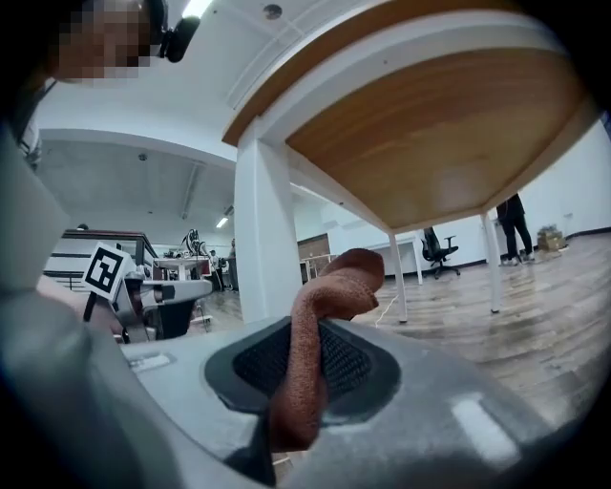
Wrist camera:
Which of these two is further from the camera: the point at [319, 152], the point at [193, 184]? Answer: The point at [193, 184]
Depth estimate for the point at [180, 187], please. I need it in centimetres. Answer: About 350.2 cm
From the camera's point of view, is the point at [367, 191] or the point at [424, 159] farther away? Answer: The point at [367, 191]
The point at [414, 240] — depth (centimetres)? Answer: About 189.4 cm
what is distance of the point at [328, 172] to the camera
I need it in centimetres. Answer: About 29.7 cm
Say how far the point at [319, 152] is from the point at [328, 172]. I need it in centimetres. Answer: About 6.8 cm
